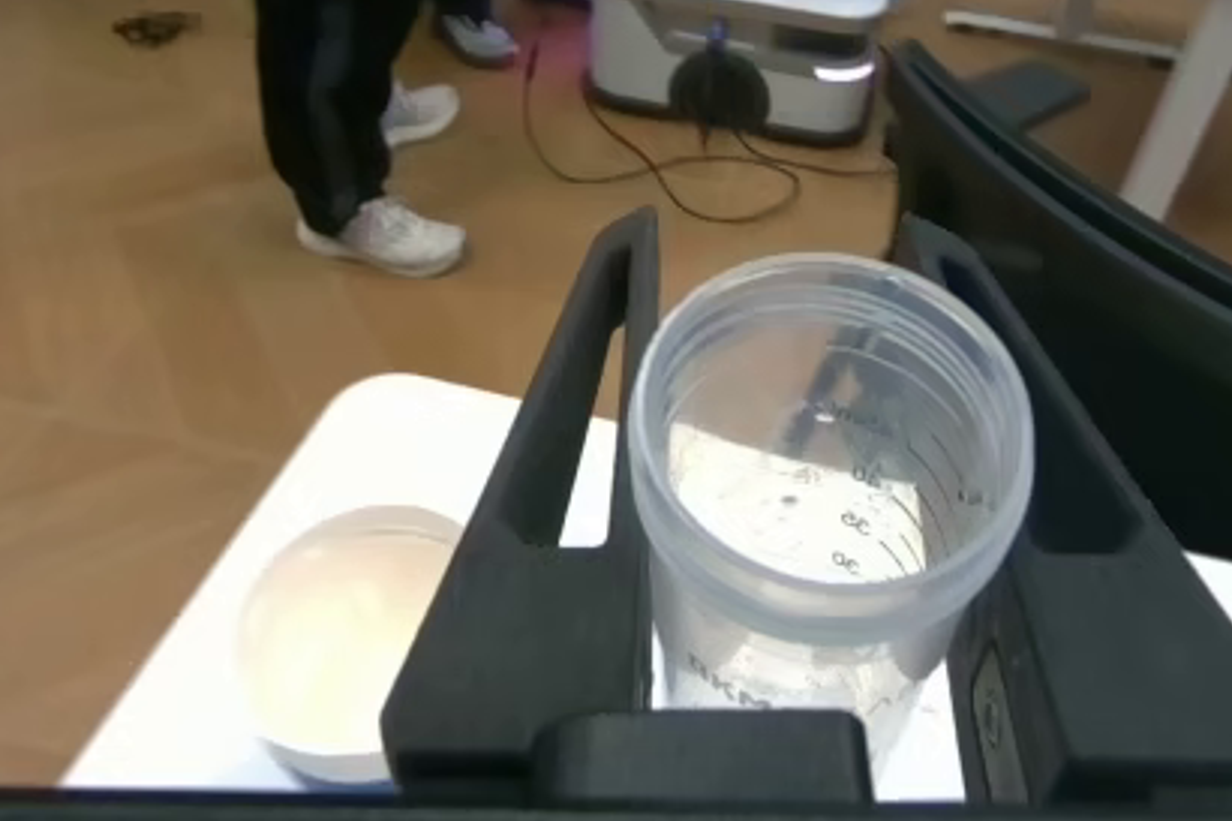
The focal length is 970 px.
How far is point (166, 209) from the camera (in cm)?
164.1
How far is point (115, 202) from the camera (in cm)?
164.6
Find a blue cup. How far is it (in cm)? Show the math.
Location: (347, 636)
Opposite edges: (294, 767), (370, 505)
Apparent size = √((370 - 294)² + (767 - 505)²) = 273 px
True size ≈ 7.3 cm
Depth = focal length × true size / apparent size = 970 × 7.3 / 273 = 25.9 cm
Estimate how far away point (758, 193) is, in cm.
180.2
